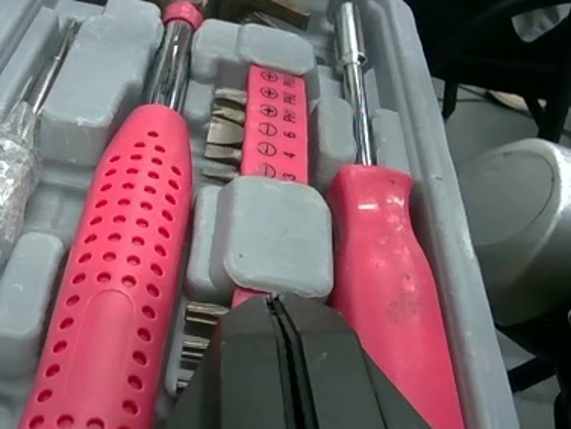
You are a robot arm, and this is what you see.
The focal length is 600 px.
Query: distance from camera to the spot at <99, 144>? Roughly is fine.
Result: 5 inches
Query: depth of the spot at <365, 306>
Roughly is fine.
Result: 4 inches
Query: depth from camera for the spot at <32, 356>
Roughly is fine.
Result: 4 inches
Query: What's the range from the camera to the spot at <230, 347>? Roughly is fine.
Result: 3 inches
Query: Give the 3D distance separating the spot at <230, 347> and the spot at <237, 88>. Roughly is fine.
Result: 4 inches
Query: How far into the scene is the spot at <237, 88>, counting from the camera? Roughly is fine.
Result: 7 inches
